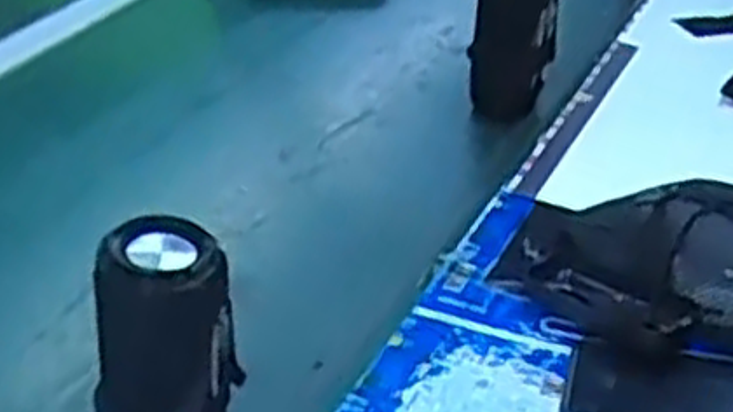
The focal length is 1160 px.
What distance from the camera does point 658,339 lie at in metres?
0.678

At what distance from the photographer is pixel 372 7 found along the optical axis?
123.4 cm

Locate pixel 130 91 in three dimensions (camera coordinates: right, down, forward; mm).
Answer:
(-199, -97, 1001)

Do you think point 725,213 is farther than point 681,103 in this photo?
No

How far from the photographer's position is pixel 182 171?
0.933 meters

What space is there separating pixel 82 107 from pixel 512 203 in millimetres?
373

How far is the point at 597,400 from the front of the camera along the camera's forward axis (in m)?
0.654

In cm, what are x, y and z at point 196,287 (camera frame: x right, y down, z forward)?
(-8.2, 3.9, 57.5)

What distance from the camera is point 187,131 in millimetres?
1003

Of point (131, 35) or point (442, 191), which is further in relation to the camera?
point (131, 35)

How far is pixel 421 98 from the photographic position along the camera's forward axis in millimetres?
1015

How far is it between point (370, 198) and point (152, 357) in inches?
14.47

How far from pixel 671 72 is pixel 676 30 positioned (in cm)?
7.0

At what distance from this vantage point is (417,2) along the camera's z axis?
121.2cm

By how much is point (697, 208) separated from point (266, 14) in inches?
24.36

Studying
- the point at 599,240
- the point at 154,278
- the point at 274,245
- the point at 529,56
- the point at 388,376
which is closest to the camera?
the point at 154,278

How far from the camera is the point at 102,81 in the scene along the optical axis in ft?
3.250

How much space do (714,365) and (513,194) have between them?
226 millimetres

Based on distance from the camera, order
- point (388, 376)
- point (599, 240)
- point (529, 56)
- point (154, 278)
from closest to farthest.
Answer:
1. point (154, 278)
2. point (388, 376)
3. point (599, 240)
4. point (529, 56)

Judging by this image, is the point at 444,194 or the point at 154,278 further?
the point at 444,194

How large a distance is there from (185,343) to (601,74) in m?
0.575

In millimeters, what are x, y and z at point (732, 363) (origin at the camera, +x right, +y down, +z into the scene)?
(215, 93, 673)

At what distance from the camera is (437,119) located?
968 mm
